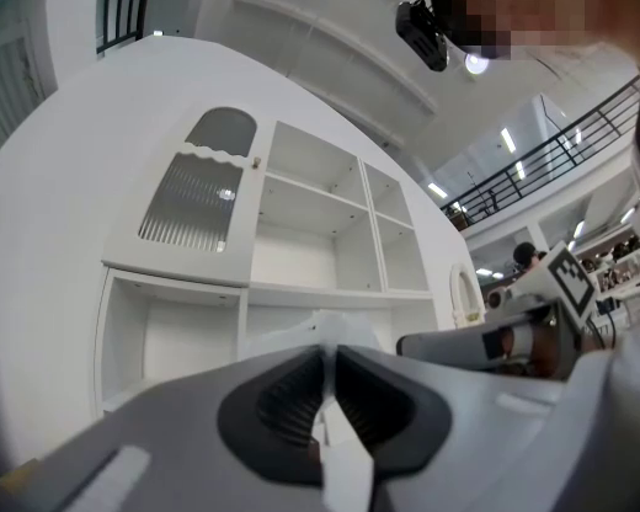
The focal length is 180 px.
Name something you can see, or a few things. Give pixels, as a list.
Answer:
- white pack (332, 325)

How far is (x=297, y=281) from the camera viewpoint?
2.277 ft

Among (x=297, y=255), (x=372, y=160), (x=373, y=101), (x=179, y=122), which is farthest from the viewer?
(x=373, y=101)

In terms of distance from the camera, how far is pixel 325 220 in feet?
2.37

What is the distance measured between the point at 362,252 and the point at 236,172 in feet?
1.59

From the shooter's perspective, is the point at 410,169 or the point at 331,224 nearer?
the point at 331,224

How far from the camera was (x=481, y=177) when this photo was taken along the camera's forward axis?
423.6 cm

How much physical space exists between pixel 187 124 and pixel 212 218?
33.5cm

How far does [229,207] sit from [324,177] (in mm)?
628

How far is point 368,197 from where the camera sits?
70.8 centimetres

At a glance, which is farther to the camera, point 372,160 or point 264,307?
point 372,160

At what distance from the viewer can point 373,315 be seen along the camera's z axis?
81.2 centimetres

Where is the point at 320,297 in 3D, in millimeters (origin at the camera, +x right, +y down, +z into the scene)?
(2, 110, 487)

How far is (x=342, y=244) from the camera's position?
0.79 meters

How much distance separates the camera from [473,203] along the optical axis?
12.280 ft

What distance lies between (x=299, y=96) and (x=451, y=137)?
478.0 cm

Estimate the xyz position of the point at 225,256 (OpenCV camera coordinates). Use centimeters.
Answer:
(-19.0, 0.2, 35.2)

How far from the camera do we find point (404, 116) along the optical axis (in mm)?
3919
